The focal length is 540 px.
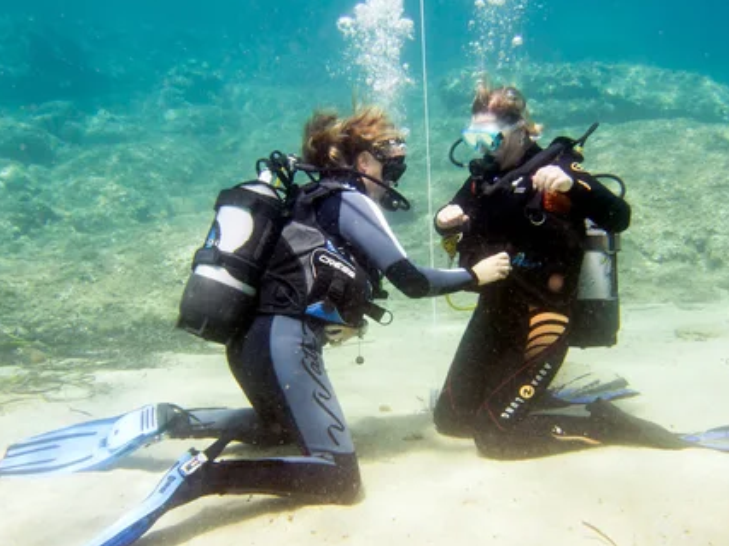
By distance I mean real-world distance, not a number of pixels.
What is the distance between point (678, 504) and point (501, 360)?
4.43 ft

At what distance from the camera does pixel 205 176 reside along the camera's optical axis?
18.9 metres

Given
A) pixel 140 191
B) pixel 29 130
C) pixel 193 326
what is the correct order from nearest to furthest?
pixel 193 326 < pixel 140 191 < pixel 29 130

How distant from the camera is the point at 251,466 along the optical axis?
2478 millimetres

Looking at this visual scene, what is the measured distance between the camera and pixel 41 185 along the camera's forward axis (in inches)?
651

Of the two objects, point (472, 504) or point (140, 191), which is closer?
point (472, 504)

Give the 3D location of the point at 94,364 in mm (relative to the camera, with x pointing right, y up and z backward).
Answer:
(-2747, -940, -5625)

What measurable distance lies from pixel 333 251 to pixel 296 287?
0.89 ft

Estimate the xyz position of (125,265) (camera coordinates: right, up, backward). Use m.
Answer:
(-3.84, 0.11, -8.92)

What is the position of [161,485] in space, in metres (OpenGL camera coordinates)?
(-0.89, -0.94, -2.38)

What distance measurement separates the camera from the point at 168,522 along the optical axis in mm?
2506

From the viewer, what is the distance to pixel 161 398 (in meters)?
4.58

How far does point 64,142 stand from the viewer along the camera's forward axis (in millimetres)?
21475

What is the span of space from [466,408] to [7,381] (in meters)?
4.15

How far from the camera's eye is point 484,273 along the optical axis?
118 inches

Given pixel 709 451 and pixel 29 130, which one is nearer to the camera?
pixel 709 451

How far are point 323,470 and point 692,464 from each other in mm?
1814

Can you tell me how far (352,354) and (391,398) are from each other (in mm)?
1713

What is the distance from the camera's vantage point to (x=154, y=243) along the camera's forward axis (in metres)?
9.80

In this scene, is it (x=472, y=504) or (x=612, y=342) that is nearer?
(x=472, y=504)

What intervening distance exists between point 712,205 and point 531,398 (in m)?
8.12

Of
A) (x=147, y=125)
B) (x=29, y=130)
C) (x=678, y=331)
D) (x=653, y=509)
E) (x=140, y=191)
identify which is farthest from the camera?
(x=147, y=125)

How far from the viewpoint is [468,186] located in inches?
144
